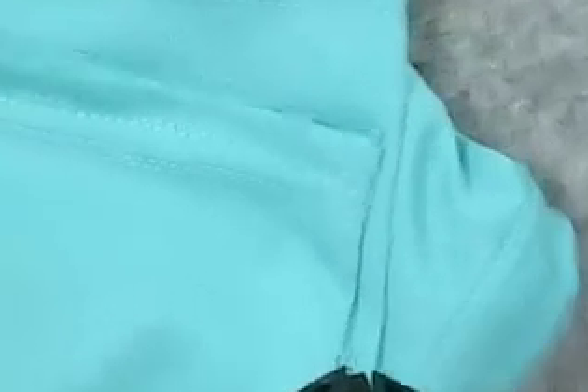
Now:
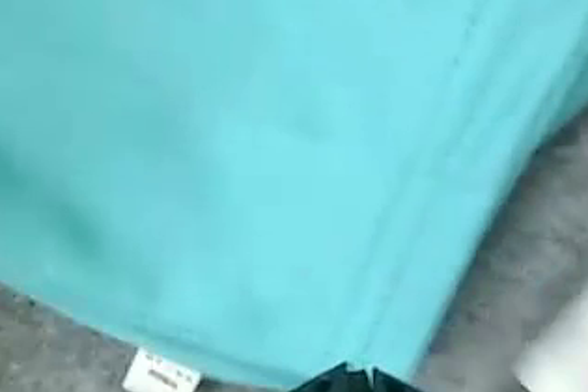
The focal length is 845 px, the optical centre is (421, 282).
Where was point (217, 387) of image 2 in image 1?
out of view
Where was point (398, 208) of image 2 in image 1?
out of view
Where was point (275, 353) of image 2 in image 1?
out of view
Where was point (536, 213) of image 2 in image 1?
out of view
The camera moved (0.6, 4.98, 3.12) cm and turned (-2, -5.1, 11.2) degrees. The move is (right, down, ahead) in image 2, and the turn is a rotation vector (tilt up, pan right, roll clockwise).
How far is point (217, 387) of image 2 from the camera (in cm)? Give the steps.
Same point in image 1: out of view, so can't triangulate
Estimated depth ~ 18.9 cm
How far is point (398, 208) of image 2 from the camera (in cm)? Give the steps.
Same point in image 1: out of view, so can't triangulate
Estimated depth ~ 16.7 cm
